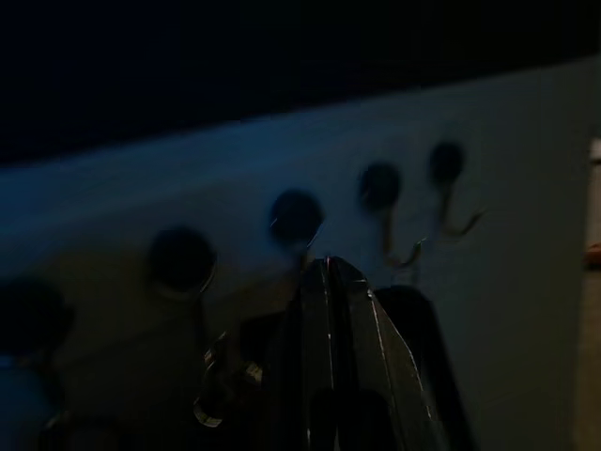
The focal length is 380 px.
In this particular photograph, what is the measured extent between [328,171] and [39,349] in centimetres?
10.1

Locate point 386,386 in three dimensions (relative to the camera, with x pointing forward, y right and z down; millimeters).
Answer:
(68, 16, 29)

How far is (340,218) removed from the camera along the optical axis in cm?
14.1

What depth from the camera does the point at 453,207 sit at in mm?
177

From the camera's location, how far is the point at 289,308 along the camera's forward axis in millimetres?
88

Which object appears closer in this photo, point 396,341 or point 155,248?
point 396,341

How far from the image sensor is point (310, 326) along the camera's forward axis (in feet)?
0.267

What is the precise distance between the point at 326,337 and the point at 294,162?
7.1 cm

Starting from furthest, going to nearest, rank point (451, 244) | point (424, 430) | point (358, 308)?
point (451, 244) → point (358, 308) → point (424, 430)

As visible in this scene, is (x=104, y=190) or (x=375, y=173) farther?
(x=375, y=173)

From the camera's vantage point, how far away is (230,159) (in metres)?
0.121

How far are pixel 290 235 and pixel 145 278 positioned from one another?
4.9cm

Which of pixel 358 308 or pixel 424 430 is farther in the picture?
pixel 358 308

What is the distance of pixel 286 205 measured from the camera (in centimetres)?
12.8

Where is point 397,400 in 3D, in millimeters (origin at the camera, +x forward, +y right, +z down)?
(66, 17, 31)

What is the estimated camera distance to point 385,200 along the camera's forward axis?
0.152 metres

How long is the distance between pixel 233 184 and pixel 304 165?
27mm

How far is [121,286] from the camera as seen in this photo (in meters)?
0.104

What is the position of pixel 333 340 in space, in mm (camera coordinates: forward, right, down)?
(80, 7, 24)

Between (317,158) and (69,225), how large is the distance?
82mm

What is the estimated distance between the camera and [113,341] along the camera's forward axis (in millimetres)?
104

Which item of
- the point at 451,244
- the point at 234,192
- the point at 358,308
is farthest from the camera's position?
the point at 451,244

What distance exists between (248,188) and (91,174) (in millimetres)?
45
